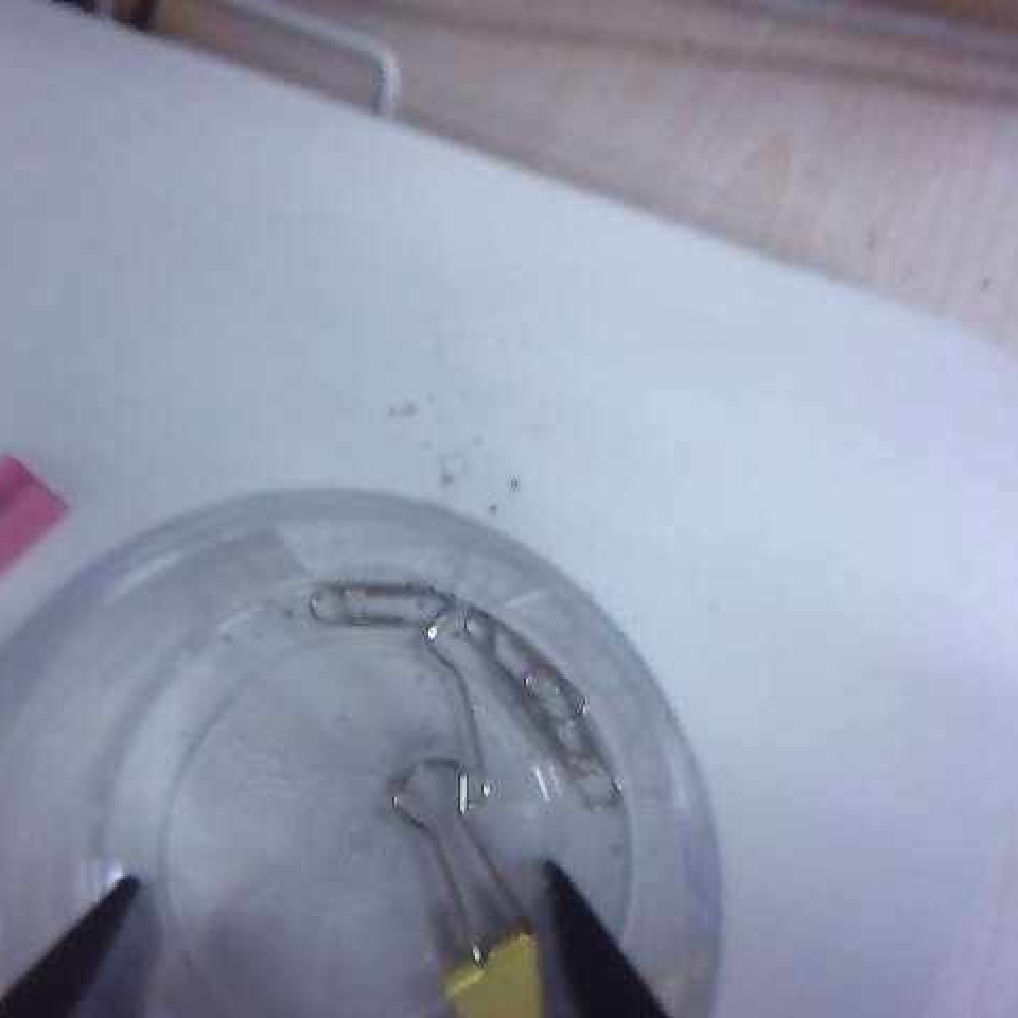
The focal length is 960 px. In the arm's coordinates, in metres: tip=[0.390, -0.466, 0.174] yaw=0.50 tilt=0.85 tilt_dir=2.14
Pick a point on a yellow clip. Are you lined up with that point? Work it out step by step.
Yellow clip: pixel (484, 985)
Where the gripper would land if lowered straight down: (416, 876)
Offset right in the image ≈ 0.013 m
Offset up in the image ≈ -0.017 m
Image right, in the arm's axes = (cos(yaw), sin(yaw)) = (cos(0.50), sin(0.50)) = (0.878, 0.479)
Image up, in the arm's axes = (-sin(yaw), cos(yaw)) = (-0.479, 0.878)
Move = offset right × image right + offset up × image up = 0.013 × (0.878, 0.479) + (-0.017) × (-0.479, 0.878) = (0.020, -0.009) m
Goal = tip + move = (0.390, -0.466) + (0.020, -0.009) = (0.410, -0.475) m
Length of the move = √(0.020² + (-0.009)²) = 0.022 m
Lined up (within 0.02 m)? 0.022 ≥ 0.02, so no
